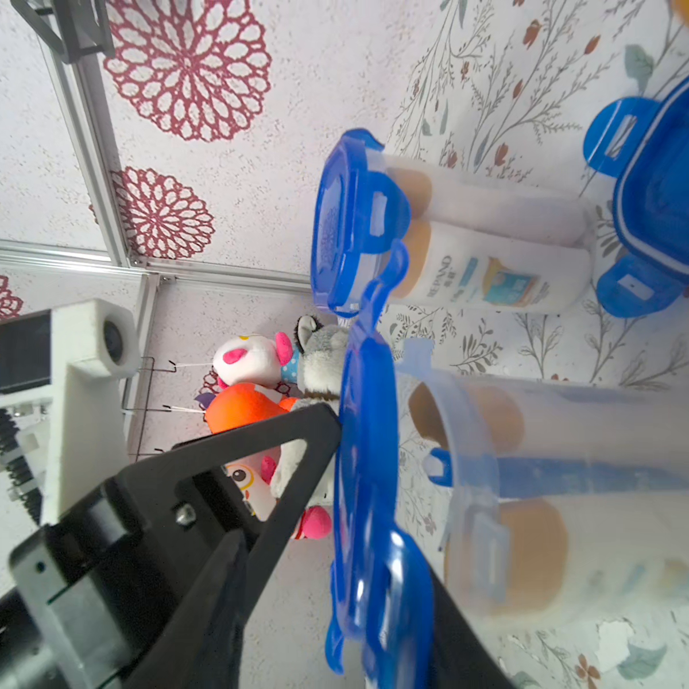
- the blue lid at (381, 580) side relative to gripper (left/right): right
